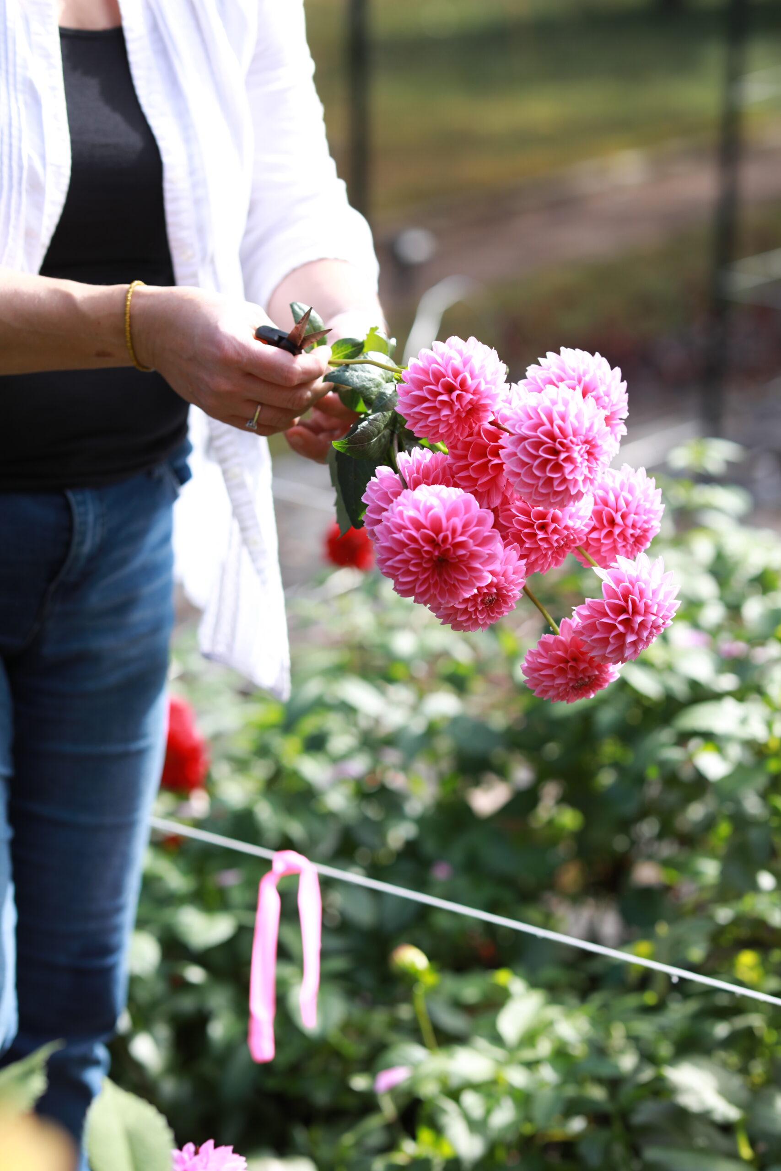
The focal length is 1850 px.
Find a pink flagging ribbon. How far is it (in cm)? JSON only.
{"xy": [269, 948], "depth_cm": 158.3}
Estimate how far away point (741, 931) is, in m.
2.028
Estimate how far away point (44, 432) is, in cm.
160.9
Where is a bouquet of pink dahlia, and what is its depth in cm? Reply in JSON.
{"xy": [503, 498], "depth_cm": 134.3}
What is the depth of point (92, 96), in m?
1.547
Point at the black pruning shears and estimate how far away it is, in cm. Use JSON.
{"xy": [292, 337], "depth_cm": 138.8}
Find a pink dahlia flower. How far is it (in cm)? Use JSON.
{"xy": [437, 545], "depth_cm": 126.7}
